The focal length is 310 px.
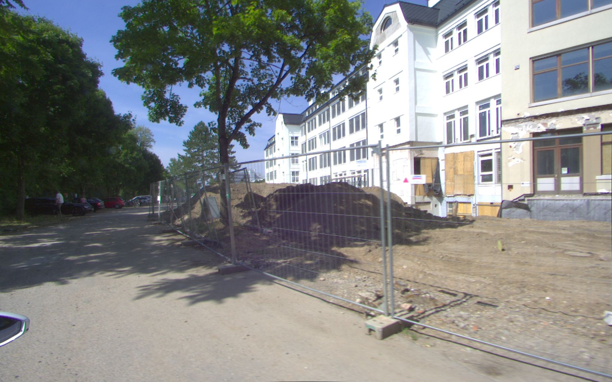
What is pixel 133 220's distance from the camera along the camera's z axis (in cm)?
1727

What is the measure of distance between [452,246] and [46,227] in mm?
17058

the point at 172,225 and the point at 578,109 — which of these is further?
the point at 578,109

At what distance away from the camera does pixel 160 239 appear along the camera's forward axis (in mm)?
10019

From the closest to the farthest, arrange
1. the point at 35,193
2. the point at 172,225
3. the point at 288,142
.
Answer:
1. the point at 172,225
2. the point at 35,193
3. the point at 288,142

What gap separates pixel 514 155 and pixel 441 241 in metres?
12.9

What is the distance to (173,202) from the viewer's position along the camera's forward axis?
469 inches

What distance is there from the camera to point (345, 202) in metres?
12.2

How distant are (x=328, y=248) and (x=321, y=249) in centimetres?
83

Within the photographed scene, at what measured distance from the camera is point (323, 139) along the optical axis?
61.1 metres

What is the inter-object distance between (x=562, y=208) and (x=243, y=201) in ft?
57.1

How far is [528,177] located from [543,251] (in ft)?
43.7

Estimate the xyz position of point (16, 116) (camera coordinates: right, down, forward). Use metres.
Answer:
(-12.72, -3.37, 13.72)

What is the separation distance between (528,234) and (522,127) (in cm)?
1143

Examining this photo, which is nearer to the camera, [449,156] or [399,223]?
[399,223]

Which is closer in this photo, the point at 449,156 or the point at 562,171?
the point at 562,171

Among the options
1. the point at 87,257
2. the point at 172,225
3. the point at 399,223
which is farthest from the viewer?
the point at 172,225

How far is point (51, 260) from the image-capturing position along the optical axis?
713cm

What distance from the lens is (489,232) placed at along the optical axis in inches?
427

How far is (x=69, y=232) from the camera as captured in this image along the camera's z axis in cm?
1228

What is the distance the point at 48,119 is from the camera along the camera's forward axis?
50.4ft

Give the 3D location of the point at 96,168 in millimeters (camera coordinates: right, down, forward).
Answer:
(-22701, -2969, 33840)

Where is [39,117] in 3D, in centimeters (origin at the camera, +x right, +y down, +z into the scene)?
(-1227, -350, 1436)
